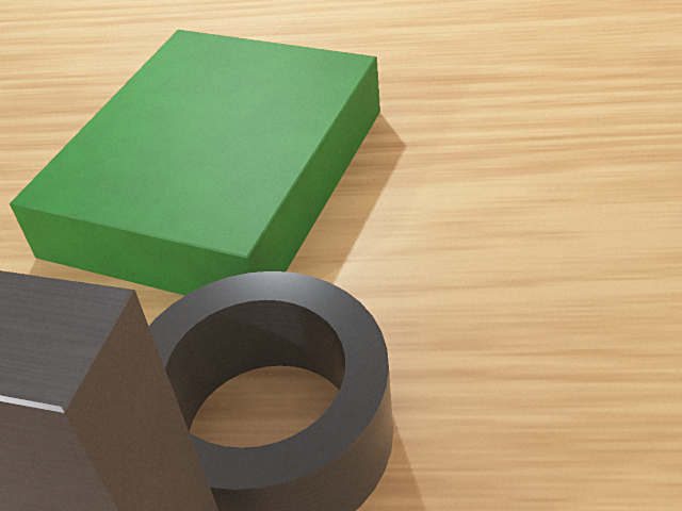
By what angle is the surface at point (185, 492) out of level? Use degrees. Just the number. 90
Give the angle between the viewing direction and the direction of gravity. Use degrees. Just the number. 45
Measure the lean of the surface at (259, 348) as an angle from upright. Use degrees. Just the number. 0
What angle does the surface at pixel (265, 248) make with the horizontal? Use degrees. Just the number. 90
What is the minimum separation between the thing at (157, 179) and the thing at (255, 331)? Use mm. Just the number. 16
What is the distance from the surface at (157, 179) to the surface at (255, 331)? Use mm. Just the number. 114
